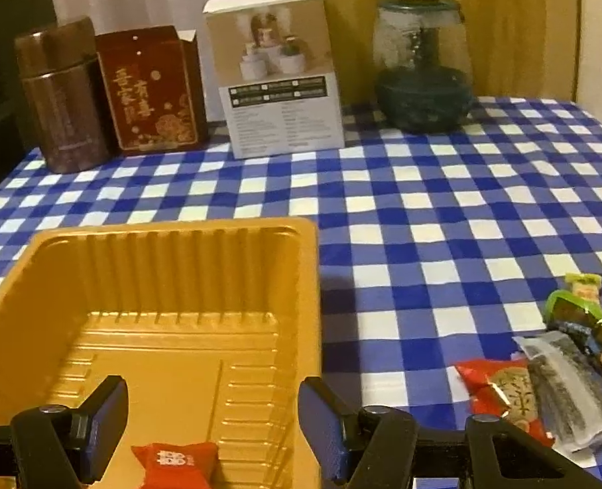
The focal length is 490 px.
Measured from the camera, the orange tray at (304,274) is 29.8cm away.
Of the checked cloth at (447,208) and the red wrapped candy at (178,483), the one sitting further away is the checked cloth.
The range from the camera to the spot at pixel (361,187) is 50.2cm.
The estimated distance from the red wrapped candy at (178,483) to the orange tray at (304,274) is 14.1cm.
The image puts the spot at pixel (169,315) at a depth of 36.2cm.
